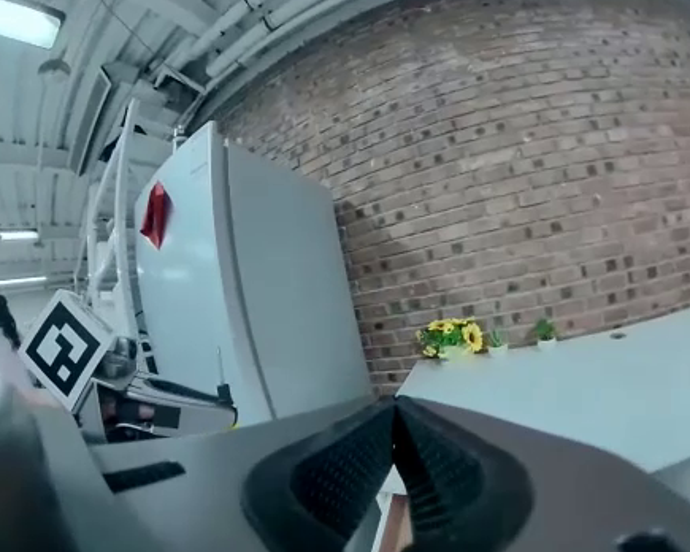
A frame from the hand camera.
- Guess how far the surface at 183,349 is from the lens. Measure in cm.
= 55
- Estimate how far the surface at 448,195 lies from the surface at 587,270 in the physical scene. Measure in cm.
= 56
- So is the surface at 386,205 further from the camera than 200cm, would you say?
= No.
